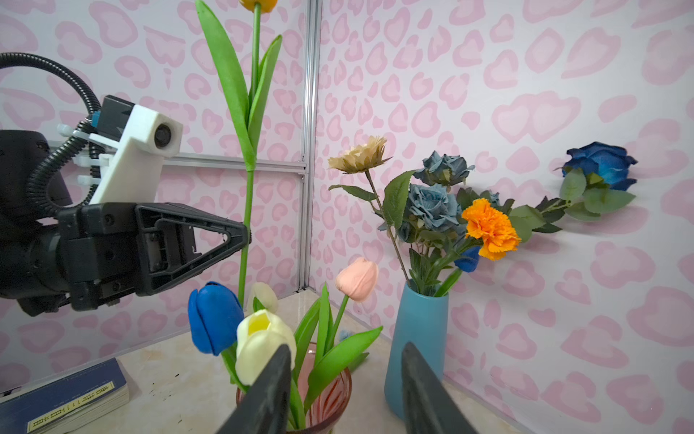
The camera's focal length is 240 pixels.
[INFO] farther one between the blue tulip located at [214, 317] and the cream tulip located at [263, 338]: The blue tulip.
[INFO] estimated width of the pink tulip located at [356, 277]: 34 mm.
